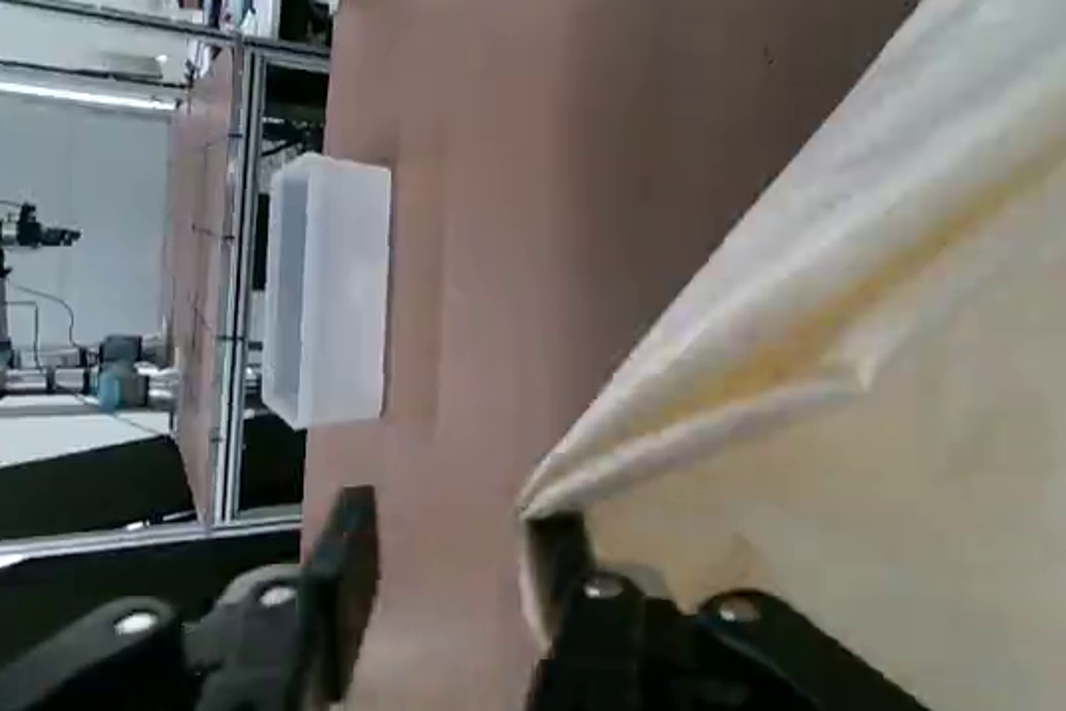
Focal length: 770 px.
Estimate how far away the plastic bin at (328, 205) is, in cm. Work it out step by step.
Actual size ≈ 30.0 cm
Opposite edges: (321, 423), (332, 159)
Apparent size = √((332 - 321)² + (423 - 159)²) = 264 px
Distance = focal length × actual size / apparent size = 770 × 30.0 / 264 = 87.5 cm
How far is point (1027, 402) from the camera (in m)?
0.251
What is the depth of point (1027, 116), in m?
0.172
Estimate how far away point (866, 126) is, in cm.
18.4
